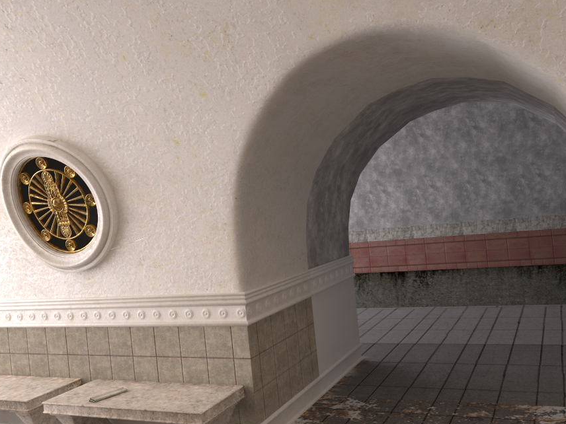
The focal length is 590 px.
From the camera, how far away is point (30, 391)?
197 inches

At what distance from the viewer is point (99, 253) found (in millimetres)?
5030

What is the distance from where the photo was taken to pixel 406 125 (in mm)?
11271

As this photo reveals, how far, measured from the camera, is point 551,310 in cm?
843

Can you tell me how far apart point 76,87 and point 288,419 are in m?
3.22

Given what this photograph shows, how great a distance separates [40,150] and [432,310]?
6.64 m

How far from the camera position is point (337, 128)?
17.6ft

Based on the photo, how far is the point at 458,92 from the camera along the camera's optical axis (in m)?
5.90

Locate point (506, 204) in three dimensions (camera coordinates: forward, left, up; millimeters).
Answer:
(11335, -4325, 148)

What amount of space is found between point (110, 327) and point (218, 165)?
6.12 feet

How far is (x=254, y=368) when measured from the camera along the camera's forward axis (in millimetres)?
4576

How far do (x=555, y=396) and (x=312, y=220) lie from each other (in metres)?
2.67

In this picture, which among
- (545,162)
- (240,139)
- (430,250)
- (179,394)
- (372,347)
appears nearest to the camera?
(240,139)

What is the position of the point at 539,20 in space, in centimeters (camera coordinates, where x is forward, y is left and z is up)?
(316, -139, 104)

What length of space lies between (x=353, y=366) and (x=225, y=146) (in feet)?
11.1

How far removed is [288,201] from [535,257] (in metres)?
7.66

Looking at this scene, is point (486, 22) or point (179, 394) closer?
point (486, 22)

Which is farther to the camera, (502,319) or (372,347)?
(502,319)

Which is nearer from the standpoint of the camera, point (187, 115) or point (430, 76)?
point (187, 115)

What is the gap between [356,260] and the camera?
1273 centimetres

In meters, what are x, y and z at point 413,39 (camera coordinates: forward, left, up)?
(3.69, -0.82, 1.09)

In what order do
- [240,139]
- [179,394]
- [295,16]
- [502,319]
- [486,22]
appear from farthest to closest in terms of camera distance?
[502,319] → [179,394] → [240,139] → [295,16] → [486,22]

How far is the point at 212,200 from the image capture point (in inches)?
177
